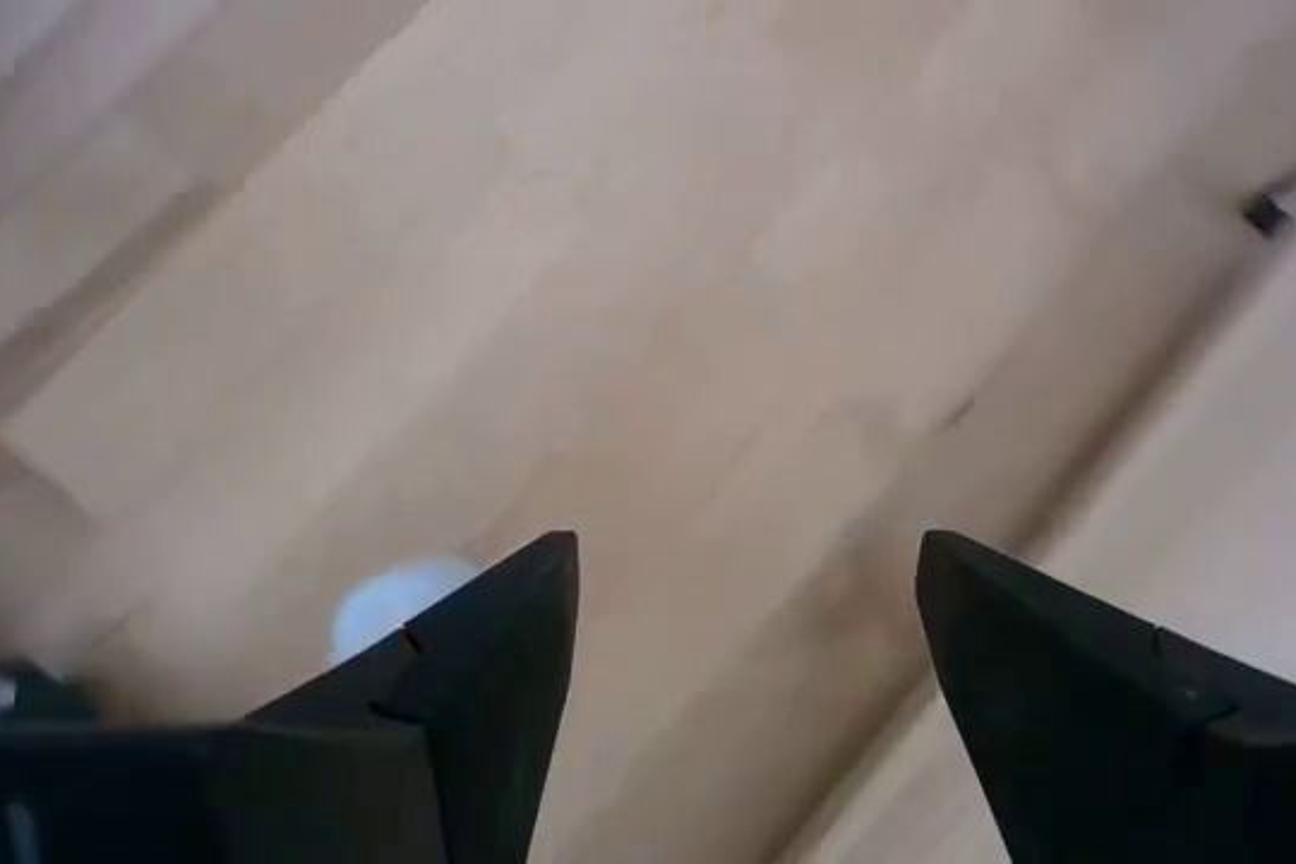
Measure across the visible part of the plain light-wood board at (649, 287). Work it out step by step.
Real span ≈ 25.7 cm
Edge pixels: (373, 58), (928, 520)
Span in pixels = √((928 - 373)² + (520 - 58)²) = 722 px
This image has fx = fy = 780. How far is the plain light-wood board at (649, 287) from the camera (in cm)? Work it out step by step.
Distance from the camera = focal length × real span / span in pixels = 780 × 25.7 / 722 = 27.8 cm
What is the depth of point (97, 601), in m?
0.26
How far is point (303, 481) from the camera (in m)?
0.26
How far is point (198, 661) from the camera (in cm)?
25.9
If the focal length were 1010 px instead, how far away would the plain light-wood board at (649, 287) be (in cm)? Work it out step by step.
Distance from the camera = focal length × real span / span in pixels = 1010 × 25.7 / 722 = 36.0 cm
